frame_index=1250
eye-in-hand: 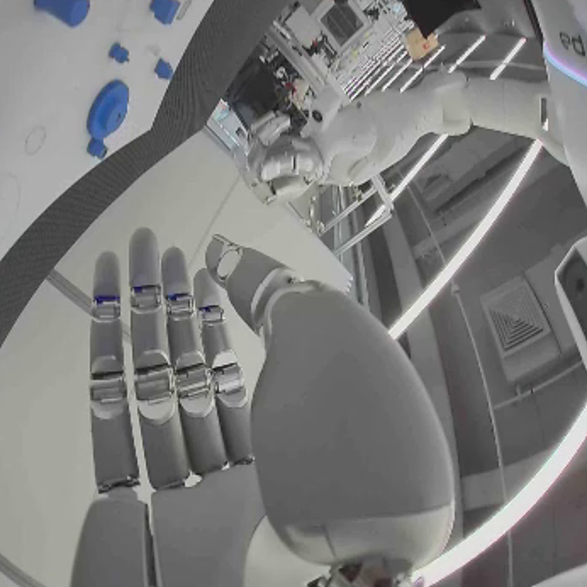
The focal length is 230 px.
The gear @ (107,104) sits 6.0 in from the camera.
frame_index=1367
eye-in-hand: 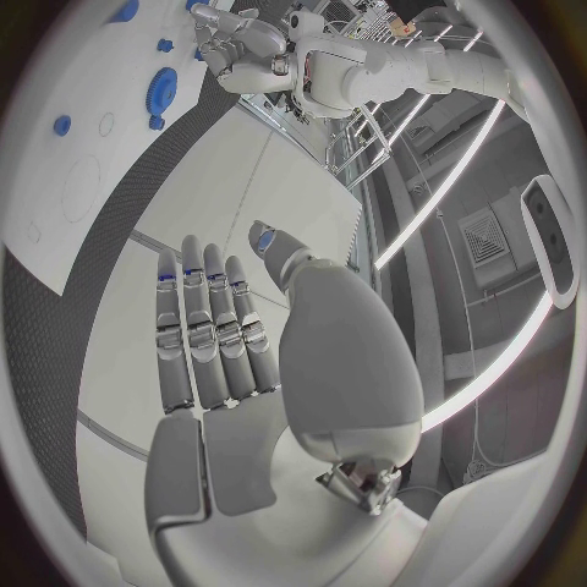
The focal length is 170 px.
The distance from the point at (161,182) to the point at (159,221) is 24.3 in.
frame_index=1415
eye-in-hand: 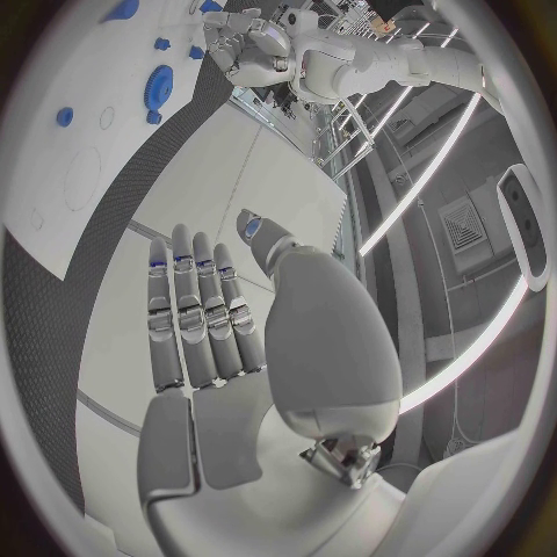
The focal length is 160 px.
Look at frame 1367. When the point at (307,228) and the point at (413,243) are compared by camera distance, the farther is the point at (413,243).
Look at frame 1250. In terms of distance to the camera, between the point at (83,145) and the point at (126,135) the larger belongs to the point at (126,135).
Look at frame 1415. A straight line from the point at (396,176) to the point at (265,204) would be 108.1 in long.
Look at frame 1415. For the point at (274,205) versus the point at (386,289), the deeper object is the point at (386,289).
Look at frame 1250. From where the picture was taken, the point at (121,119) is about 7.3 in away.
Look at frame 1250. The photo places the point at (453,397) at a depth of 72.6 in.
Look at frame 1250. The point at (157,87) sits 9.8 in from the camera.
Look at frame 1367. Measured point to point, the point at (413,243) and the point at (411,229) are 30.4 in apart.
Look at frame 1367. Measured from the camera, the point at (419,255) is 76.1 in away.
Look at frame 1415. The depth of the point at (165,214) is 30.2 in.
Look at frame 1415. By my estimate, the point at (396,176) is 82.2 in from the camera.
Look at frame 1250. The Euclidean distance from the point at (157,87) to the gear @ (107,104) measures 5.2 in.
